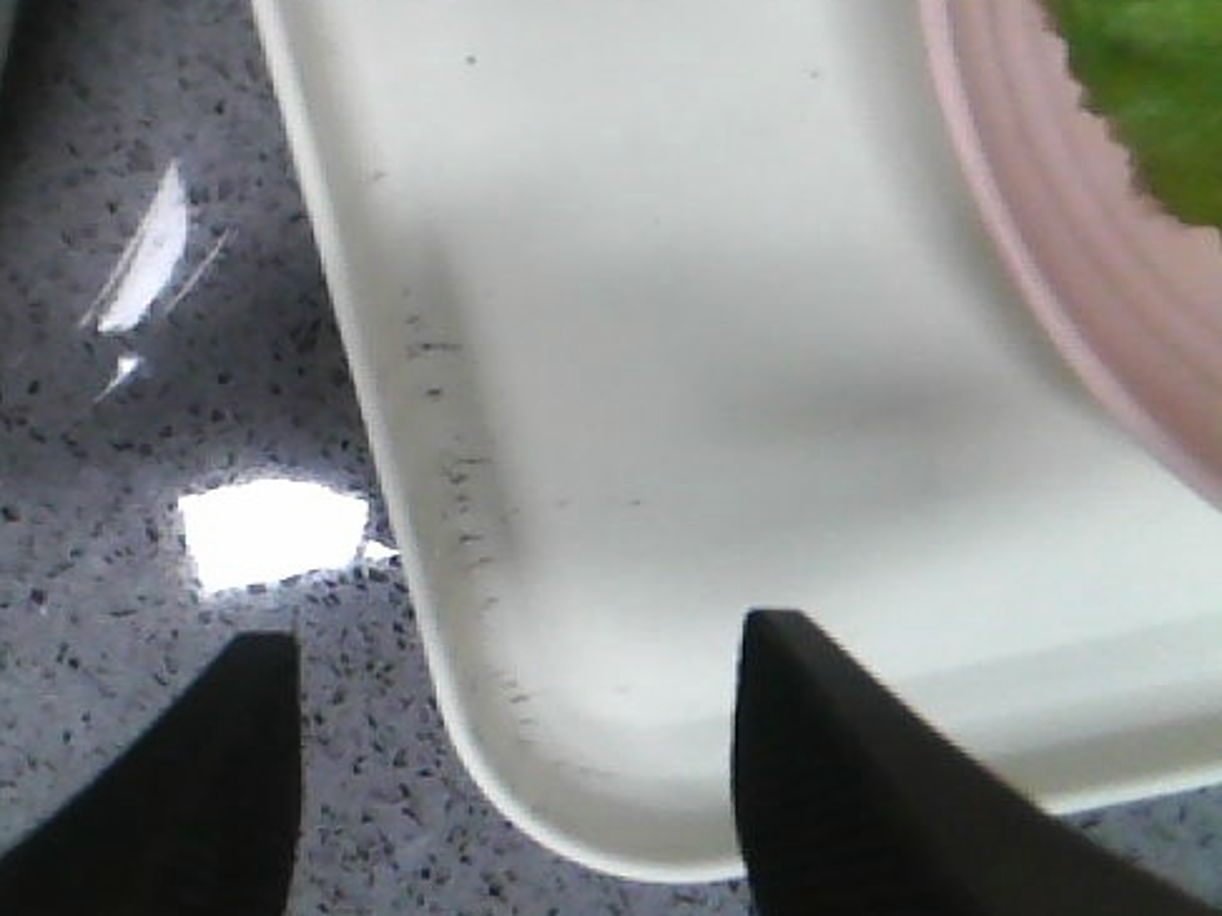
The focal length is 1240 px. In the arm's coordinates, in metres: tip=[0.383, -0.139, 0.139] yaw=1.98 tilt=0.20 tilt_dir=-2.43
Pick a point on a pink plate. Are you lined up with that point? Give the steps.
Pink plate: at (1210, 355)
Spot straight below the gripper: (527, 519)
Gap right in the image ≈ 0.094 m
Gap up in the image ≈ 0.027 m
Image right, in the arm's axes = (cos(yaw), sin(yaw)) = (cos(1.98), sin(1.98)) = (-0.398, 0.917)
Image up, in the arm's axes = (-sin(yaw), cos(yaw)) = (-0.917, -0.398)
Move = gap right · image right + gap up · image up = 0.094 · (-0.398, 0.917) + 0.027 · (-0.917, -0.398) = (-0.062, 0.075) m
New position = tip + move = (0.383, -0.139) + (-0.062, 0.075) = (0.321, -0.064) m
Length of the move = √((-0.062)² + 0.075²) = 0.097 m
Lined up (within 0.02 m)? 0.097 ≥ 0.02, so no
